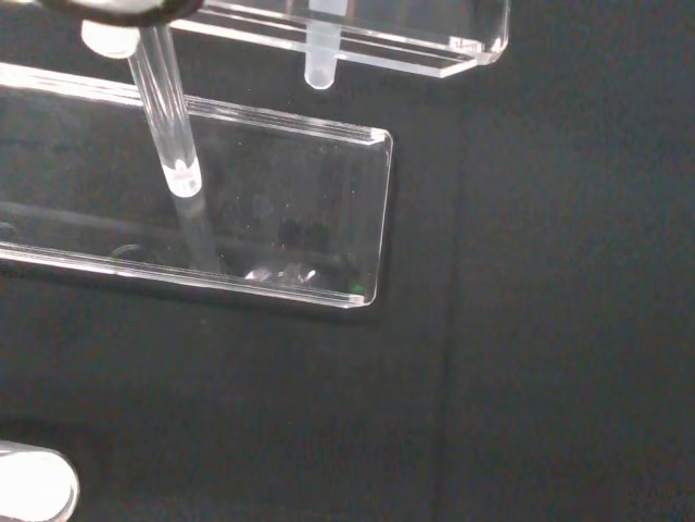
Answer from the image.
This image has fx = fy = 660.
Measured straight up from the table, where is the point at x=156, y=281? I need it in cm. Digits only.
0.0
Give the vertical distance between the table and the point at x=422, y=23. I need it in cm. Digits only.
18.7
